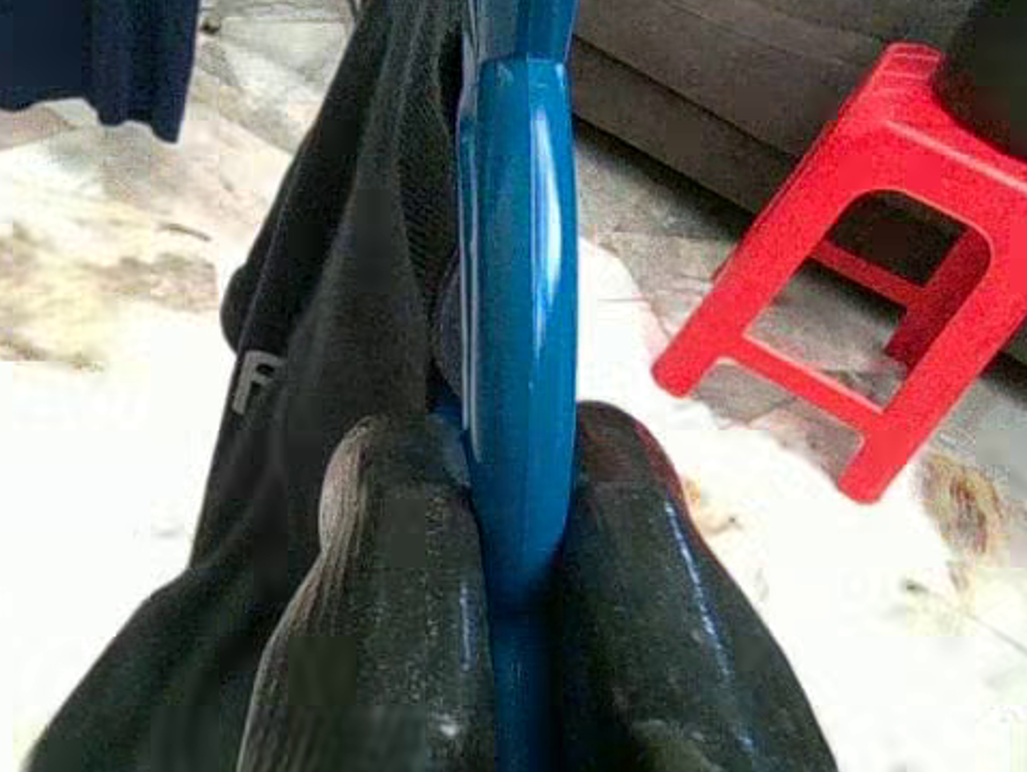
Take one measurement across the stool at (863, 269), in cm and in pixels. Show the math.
Physical span: about 30.2 cm
Endpoints: (773, 199), (987, 365)
Apparent span = sqrt((987 - 773)^2 + (365 - 199)^2) = 271 px
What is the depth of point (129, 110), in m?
1.105
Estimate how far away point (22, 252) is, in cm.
106.9
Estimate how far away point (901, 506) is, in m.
1.136
